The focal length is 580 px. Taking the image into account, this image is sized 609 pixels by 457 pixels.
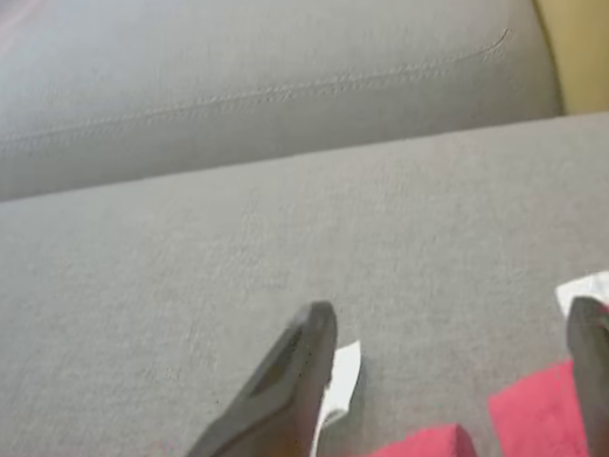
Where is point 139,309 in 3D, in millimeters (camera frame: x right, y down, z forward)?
(-69, 35, 270)

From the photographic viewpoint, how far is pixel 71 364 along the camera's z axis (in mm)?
256

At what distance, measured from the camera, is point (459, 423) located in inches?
6.89

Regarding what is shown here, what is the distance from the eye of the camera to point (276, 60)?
496mm

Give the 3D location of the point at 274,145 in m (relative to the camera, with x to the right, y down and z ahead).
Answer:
(-0.022, -0.067, 0.494)

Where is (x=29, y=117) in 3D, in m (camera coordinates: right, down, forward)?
(-0.227, -0.093, 0.560)

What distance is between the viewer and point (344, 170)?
0.324 metres

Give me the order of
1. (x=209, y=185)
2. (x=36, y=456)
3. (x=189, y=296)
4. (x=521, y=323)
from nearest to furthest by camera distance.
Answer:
(x=521, y=323) < (x=36, y=456) < (x=189, y=296) < (x=209, y=185)

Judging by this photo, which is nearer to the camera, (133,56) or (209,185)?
(209,185)

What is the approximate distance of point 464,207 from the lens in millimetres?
258

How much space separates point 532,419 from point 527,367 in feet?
0.140

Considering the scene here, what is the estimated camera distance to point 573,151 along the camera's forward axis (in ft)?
0.894

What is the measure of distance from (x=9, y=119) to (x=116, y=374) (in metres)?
0.398

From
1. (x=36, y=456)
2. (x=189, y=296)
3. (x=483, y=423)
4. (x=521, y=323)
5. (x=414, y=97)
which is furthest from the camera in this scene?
(x=414, y=97)

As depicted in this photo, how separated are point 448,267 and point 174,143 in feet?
1.108

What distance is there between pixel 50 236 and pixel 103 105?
0.215 meters

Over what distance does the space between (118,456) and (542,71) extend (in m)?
0.421

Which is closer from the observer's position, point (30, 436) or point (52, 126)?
point (30, 436)

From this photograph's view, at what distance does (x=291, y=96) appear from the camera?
0.483m

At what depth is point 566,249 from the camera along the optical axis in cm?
21.7

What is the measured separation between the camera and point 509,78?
456mm

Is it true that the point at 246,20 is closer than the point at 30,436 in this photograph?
No

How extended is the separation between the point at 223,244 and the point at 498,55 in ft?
0.968
